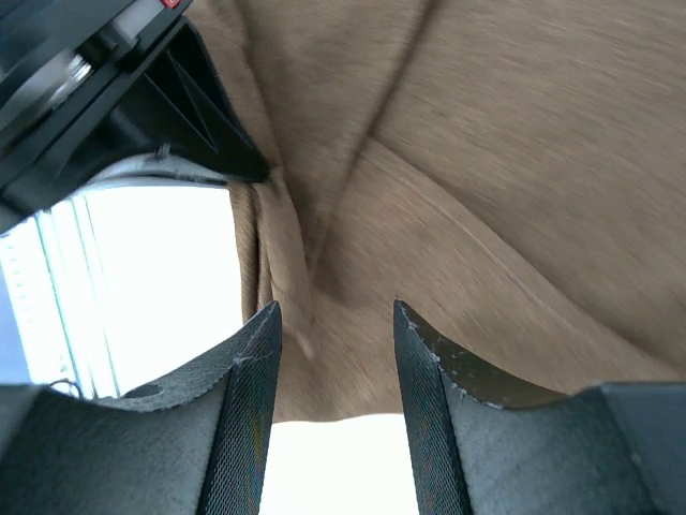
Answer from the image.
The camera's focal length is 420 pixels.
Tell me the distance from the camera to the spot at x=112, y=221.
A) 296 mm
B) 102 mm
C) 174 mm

A

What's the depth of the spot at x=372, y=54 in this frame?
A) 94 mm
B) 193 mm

B

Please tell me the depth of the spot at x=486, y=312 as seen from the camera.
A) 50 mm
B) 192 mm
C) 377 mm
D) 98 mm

B

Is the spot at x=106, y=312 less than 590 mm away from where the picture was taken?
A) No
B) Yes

B

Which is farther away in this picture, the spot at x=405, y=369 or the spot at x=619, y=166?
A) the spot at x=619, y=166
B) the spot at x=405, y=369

A

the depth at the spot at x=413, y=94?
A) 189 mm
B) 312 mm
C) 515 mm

A

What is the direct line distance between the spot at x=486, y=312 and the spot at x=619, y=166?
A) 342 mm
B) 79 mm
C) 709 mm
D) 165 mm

B

